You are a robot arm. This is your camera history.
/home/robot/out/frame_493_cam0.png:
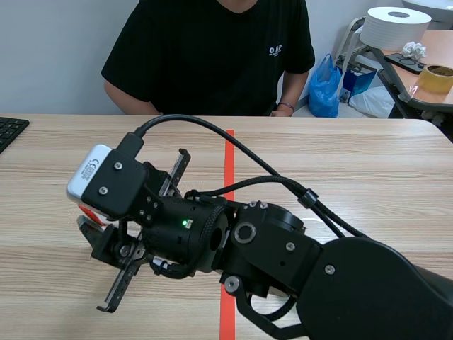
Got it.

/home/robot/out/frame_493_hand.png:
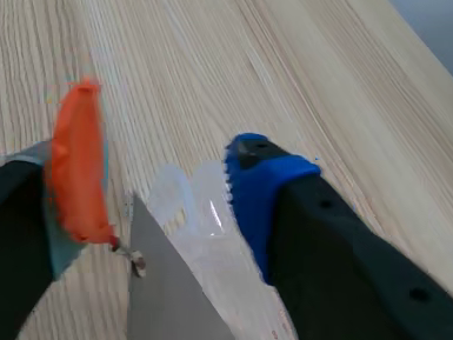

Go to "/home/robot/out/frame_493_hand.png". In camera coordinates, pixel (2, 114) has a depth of 28.3 centimeters.
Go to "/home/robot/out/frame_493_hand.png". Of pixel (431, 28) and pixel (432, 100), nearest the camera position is pixel (432, 100).
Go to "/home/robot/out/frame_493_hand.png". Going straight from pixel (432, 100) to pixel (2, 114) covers 38.8 centimeters.
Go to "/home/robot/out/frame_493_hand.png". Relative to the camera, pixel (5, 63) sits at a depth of 30.7 centimeters.
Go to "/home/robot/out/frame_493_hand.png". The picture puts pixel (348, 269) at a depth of 6.6 centimeters.
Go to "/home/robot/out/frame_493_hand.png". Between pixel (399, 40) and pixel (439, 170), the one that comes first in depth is pixel (439, 170).
